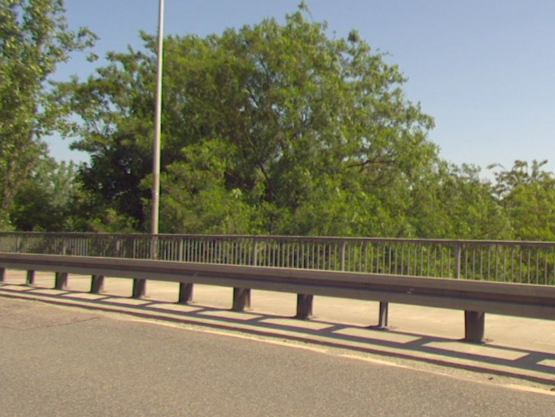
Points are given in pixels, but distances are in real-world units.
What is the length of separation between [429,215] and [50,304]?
39.8 ft

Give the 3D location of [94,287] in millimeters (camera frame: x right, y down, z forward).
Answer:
(-3588, 1541, 14346)

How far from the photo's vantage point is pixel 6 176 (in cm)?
2375

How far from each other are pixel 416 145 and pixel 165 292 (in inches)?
466

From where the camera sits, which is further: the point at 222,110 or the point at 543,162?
the point at 543,162

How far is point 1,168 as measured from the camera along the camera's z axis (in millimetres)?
21807

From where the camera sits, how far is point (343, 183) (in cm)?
2019

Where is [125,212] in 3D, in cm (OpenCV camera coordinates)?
(-495, 12, 2353)

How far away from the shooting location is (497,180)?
126 feet

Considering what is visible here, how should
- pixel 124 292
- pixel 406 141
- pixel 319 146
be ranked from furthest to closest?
pixel 406 141 > pixel 319 146 > pixel 124 292

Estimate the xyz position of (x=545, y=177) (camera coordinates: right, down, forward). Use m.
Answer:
(13.75, -1.56, 33.05)

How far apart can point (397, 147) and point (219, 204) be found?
6.96 m

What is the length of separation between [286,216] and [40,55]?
1087 centimetres

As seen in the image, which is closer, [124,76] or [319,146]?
[319,146]

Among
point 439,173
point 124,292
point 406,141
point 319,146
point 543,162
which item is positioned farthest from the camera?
point 543,162

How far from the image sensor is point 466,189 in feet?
73.5

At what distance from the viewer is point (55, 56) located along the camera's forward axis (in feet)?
78.8

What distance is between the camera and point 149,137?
20.5 meters

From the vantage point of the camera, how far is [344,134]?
1915 cm

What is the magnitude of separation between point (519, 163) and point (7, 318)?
110 ft

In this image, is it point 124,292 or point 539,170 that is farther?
point 539,170

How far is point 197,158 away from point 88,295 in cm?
681

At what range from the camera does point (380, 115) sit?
23.3 metres
